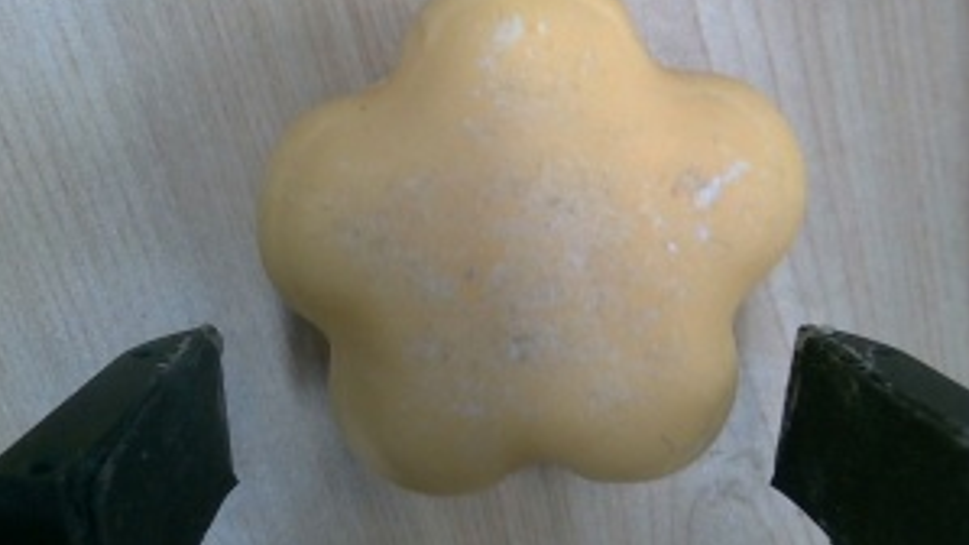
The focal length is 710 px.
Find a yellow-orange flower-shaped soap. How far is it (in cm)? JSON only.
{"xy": [526, 231], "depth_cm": 6.8}
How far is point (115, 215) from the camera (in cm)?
11.0
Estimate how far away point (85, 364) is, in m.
0.116
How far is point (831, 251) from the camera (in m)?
0.110
